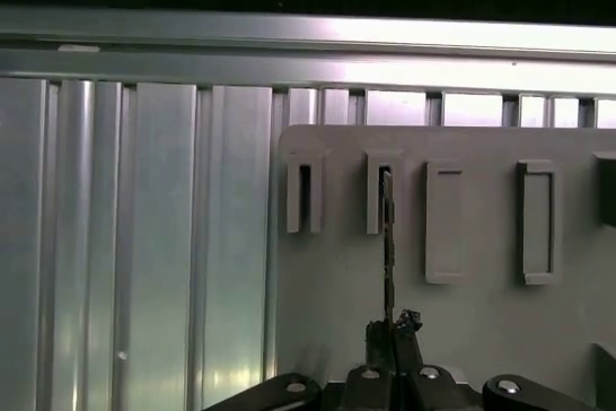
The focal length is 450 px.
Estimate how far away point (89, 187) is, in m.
0.23
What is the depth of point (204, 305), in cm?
23.1
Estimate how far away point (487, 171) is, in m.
0.22
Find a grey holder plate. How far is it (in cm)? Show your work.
Position in the image: (512, 269)
Endpoints: (480, 386), (484, 128)
Size in pixels = sqrt((484 - 480)^2 + (386 - 128)^2) = 258 px
Real size: about 13.1 cm
Depth = focal length * real size / size in pixels = 450 * 13.1 / 258 = 22.8 cm
